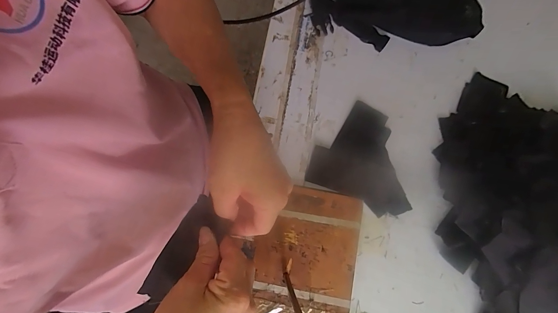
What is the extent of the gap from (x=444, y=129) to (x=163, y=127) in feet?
1.303

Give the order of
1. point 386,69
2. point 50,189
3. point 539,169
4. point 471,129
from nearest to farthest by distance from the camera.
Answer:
point 50,189 < point 539,169 < point 471,129 < point 386,69

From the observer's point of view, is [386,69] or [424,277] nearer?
[424,277]

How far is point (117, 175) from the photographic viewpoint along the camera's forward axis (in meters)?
0.249

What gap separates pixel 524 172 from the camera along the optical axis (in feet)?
1.184

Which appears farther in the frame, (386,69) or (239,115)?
(386,69)

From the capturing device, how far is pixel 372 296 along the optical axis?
377 mm

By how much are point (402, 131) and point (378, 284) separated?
22.5 cm

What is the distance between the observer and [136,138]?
24.9 cm

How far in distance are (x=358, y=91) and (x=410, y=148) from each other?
11.8 cm

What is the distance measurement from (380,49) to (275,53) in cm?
17.1

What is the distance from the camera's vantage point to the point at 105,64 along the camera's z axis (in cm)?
21.5

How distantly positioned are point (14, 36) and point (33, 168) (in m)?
0.083

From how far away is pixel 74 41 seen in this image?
0.188 m

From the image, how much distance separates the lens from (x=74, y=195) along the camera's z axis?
0.223 meters

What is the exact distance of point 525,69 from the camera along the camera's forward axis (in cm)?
43.7

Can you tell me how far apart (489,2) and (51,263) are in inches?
27.29

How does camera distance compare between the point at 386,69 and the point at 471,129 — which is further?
the point at 386,69

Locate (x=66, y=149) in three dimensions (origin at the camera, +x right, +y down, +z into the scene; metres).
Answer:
(-0.155, -0.005, 0.202)

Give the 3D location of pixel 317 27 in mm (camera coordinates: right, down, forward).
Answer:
(64, -214, 462)

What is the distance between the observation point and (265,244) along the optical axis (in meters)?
0.380

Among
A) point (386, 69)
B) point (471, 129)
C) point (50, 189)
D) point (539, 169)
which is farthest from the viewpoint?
point (386, 69)

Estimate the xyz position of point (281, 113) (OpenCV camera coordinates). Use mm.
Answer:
(3, -67, 432)
